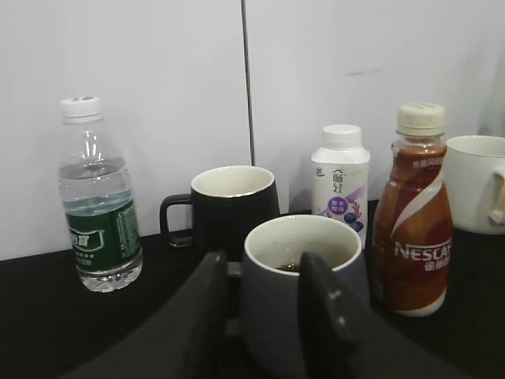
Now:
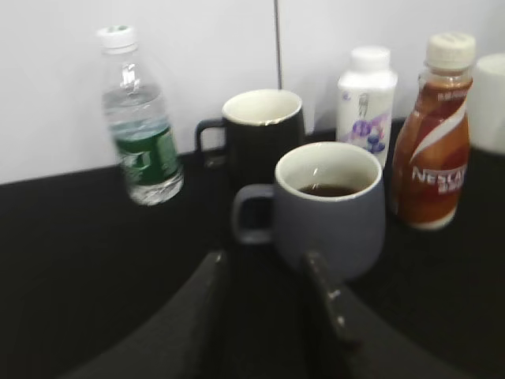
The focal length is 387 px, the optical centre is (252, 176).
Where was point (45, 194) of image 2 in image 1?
out of view
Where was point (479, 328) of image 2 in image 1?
out of view
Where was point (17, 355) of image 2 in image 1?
out of view
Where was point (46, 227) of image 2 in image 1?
out of view
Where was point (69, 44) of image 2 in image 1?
out of view
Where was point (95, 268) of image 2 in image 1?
out of view
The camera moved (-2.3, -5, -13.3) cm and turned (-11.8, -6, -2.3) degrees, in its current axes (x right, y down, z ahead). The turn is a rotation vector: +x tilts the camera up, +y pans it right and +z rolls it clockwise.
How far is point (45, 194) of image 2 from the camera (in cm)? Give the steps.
In image 1: out of view, so can't triangulate
Depth by eye ≈ 61.9 cm
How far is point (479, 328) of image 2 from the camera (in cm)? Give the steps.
In image 1: out of view, so can't triangulate
Depth by eye ≈ 36.3 cm
